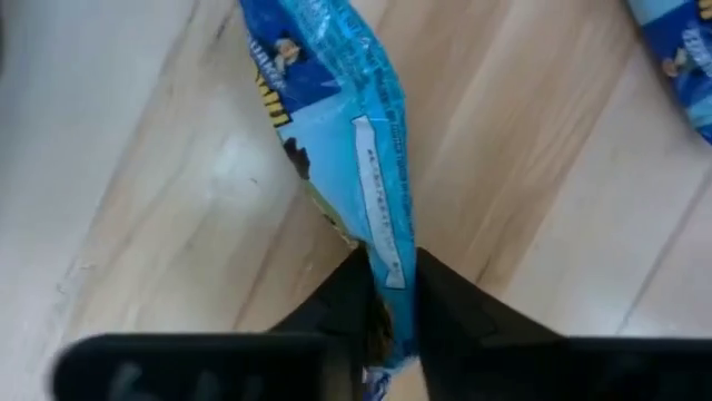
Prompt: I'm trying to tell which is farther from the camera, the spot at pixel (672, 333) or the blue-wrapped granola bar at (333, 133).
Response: the spot at pixel (672, 333)

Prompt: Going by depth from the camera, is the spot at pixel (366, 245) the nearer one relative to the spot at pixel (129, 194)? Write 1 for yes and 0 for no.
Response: 1

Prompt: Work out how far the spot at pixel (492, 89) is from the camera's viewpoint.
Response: 11.5 cm

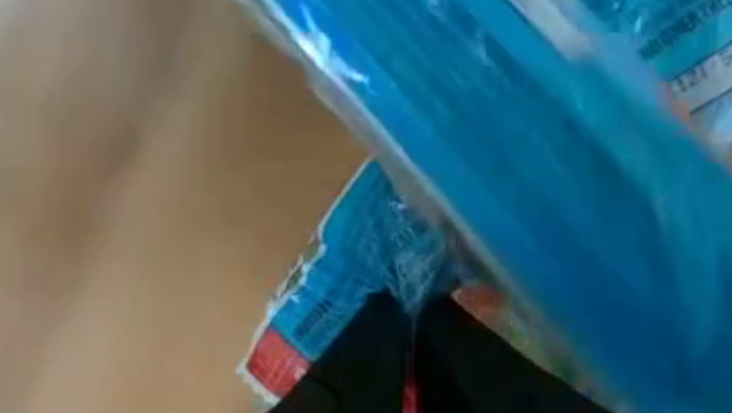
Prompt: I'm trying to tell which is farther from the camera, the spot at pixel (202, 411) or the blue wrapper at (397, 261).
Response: the spot at pixel (202, 411)

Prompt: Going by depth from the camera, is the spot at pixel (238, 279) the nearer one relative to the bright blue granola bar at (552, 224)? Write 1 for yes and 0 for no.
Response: 0

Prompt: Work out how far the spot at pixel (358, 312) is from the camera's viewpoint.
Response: 9.7 cm

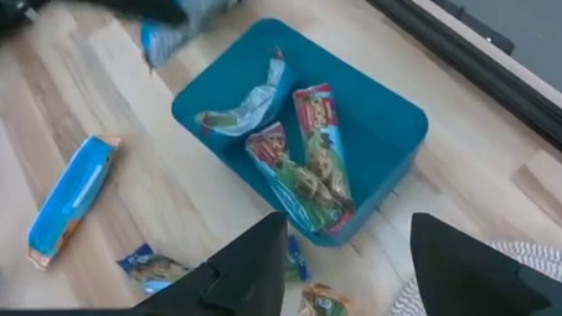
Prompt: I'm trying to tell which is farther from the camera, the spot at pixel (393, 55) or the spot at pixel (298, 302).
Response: the spot at pixel (393, 55)

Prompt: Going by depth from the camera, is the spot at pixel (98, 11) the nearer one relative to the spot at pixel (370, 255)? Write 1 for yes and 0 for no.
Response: 0

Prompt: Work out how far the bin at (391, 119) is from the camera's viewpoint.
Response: 32.7 cm

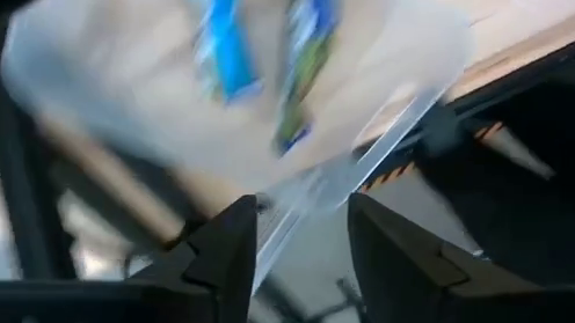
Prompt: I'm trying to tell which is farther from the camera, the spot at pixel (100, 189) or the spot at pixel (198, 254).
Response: the spot at pixel (100, 189)

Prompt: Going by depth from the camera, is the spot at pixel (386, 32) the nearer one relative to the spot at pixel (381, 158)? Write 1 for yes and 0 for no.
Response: 1

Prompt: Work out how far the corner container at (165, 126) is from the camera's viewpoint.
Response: 29.0 cm

